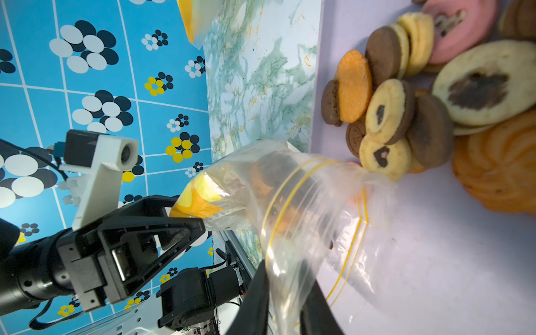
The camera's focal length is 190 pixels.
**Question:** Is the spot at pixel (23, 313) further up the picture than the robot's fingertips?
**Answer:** no

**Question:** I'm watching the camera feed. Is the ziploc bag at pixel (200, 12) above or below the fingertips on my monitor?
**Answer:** above

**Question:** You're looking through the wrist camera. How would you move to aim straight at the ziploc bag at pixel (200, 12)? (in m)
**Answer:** left: 0.127 meters, then up: 0.157 meters

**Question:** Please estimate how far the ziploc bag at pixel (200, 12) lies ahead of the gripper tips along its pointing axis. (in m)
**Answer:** 0.299 meters

